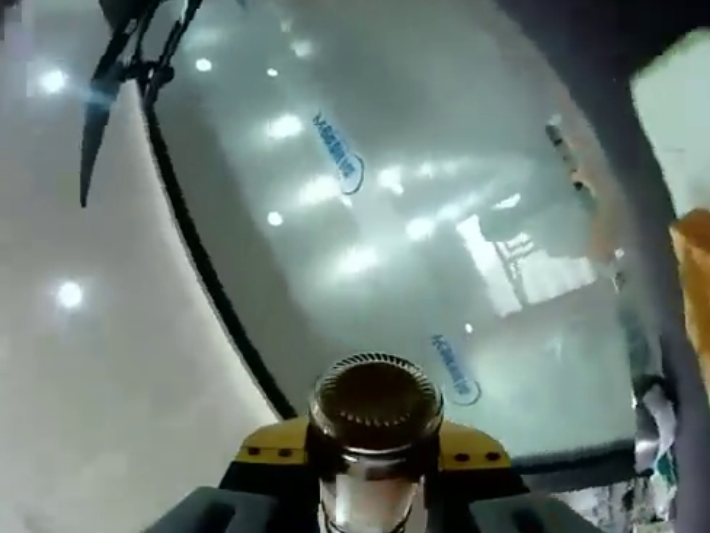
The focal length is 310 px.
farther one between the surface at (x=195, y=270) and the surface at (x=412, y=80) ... the surface at (x=195, y=270)
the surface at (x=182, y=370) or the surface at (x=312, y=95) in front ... the surface at (x=312, y=95)
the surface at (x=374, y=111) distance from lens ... 67.6 centimeters
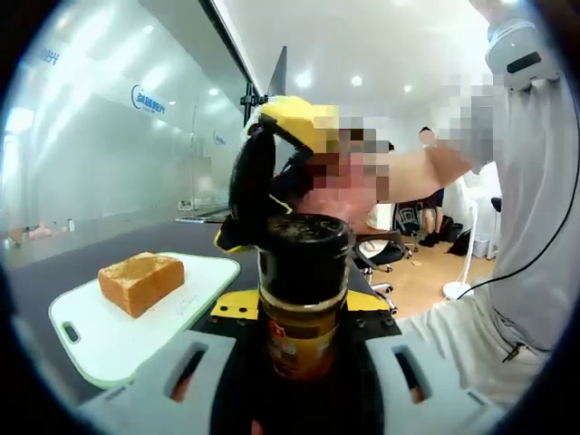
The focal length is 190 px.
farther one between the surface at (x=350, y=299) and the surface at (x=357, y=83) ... the surface at (x=357, y=83)
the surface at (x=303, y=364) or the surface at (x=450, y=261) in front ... the surface at (x=303, y=364)
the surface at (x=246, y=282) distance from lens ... 23.6 centimeters
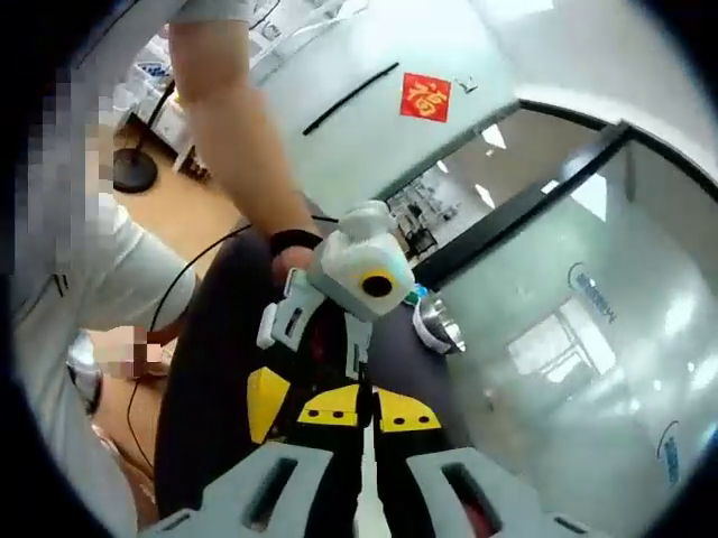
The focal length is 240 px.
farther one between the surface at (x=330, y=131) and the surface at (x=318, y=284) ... the surface at (x=330, y=131)
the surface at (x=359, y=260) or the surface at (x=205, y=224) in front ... the surface at (x=359, y=260)
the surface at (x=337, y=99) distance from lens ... 120.4 centimeters
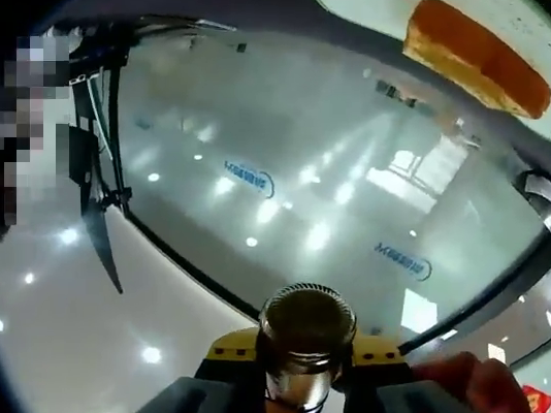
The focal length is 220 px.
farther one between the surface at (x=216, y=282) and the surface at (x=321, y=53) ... the surface at (x=216, y=282)
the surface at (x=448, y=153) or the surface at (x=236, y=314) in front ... the surface at (x=448, y=153)
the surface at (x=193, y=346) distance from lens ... 116.9 centimeters
